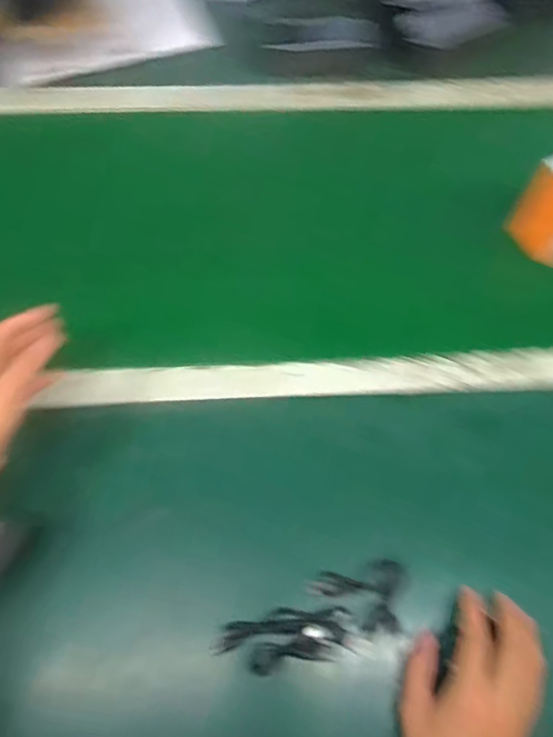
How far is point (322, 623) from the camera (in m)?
0.484
